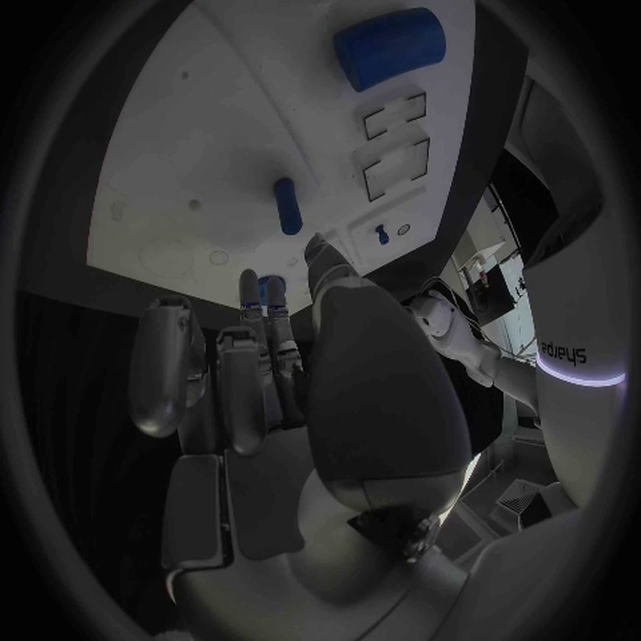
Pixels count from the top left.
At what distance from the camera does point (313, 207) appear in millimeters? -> 175
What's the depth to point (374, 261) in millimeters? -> 319
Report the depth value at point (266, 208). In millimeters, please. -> 143
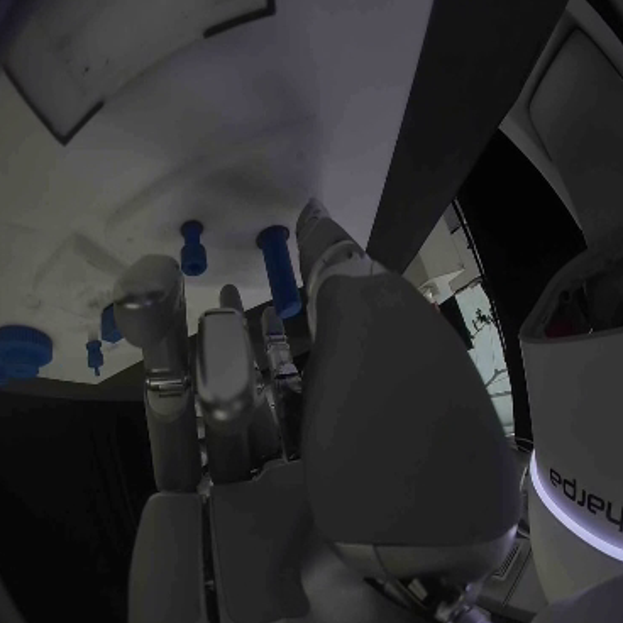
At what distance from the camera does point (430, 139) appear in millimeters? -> 122
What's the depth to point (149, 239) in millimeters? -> 101
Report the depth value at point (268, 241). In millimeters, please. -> 132
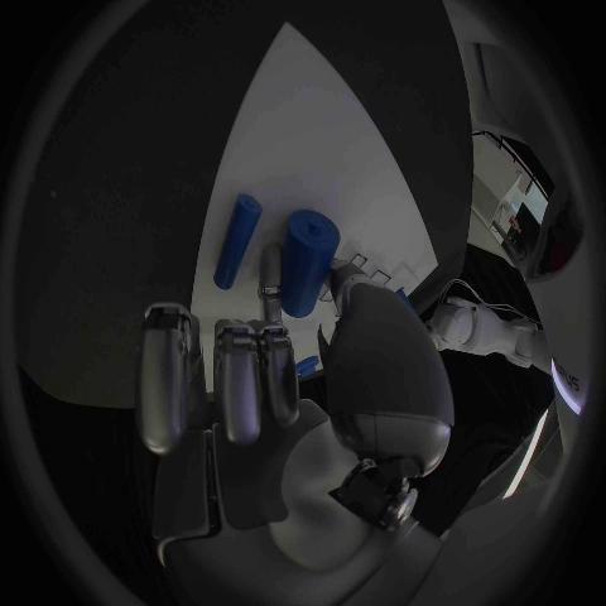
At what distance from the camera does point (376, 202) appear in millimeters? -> 123
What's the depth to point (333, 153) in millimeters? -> 86
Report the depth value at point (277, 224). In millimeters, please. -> 107
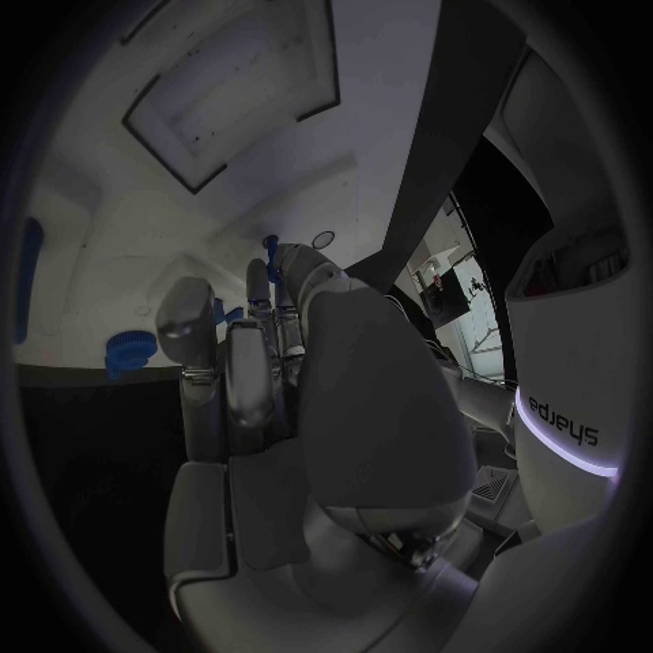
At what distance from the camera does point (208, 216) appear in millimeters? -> 90
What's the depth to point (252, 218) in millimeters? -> 104
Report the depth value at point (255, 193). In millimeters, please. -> 93
